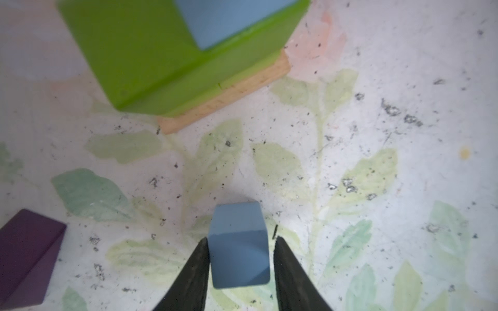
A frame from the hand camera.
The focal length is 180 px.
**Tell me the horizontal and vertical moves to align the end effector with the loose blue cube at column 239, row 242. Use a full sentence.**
In the wrist camera view, aligning the jaws with the loose blue cube at column 239, row 242 takes a move of 0.0 in to the left and 0.5 in up.

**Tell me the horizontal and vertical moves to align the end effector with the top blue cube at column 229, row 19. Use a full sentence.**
In the wrist camera view, aligning the jaws with the top blue cube at column 229, row 19 takes a move of 0.1 in to the left and 3.8 in up.

